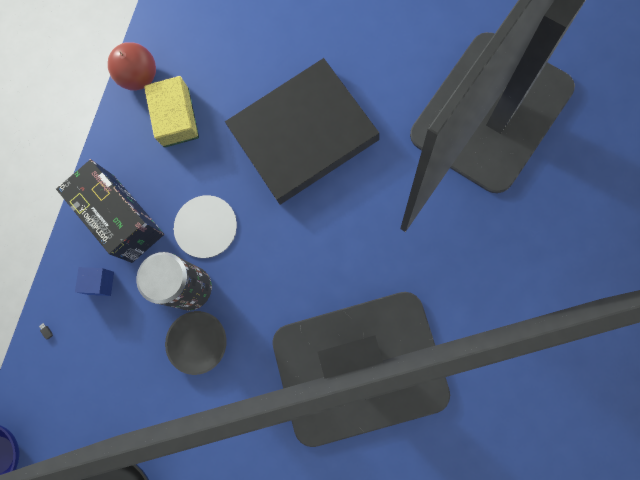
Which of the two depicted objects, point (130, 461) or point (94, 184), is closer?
point (130, 461)

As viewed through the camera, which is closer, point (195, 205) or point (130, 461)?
point (130, 461)

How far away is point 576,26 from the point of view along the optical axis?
836mm

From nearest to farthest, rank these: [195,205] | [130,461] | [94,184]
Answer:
[130,461] → [94,184] → [195,205]

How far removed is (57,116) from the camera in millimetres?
1729

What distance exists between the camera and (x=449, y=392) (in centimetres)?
73.6

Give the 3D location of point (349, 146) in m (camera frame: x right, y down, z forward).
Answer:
(0.043, -0.138, 0.797)

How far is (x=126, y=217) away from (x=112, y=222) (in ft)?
0.068

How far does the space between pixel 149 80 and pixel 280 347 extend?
460 mm

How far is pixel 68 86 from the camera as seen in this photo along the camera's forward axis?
174.8cm

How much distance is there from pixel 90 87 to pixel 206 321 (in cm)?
126.9

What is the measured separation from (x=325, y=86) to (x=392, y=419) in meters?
0.491

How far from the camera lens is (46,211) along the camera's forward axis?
166.6 cm

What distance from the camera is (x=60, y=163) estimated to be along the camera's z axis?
5.561 feet

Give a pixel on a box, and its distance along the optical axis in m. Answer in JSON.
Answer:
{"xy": [109, 212], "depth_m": 0.756}

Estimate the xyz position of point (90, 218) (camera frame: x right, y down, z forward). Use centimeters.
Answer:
(-32.1, -3.0, 75.7)

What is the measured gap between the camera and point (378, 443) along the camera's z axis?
2.422 ft

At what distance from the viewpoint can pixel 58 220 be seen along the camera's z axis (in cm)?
84.3

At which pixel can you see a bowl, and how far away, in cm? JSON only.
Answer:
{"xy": [195, 342], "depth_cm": 78.3}
